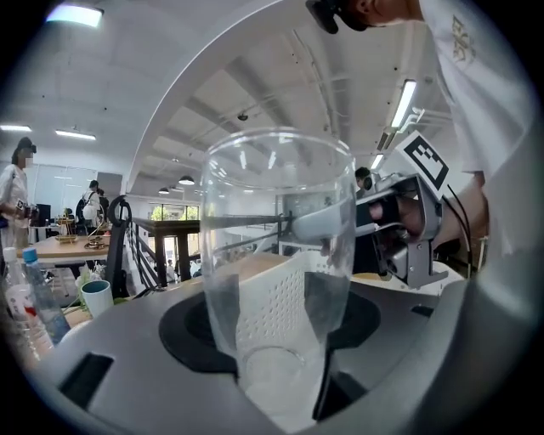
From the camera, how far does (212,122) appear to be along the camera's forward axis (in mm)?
2874

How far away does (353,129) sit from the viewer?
2.764m

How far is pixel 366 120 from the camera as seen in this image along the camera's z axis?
7.504 feet

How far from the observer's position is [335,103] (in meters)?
1.992

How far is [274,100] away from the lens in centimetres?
227.6

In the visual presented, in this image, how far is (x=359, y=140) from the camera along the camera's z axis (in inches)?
125.88

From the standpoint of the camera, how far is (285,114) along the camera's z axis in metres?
2.705

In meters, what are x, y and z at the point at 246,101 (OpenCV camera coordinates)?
(-0.561, -2.639, 2.387)

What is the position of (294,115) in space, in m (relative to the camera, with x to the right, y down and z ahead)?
(0.597, -2.509, 2.759)

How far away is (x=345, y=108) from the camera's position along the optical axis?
2.085m

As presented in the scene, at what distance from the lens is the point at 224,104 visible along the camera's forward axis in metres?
2.406
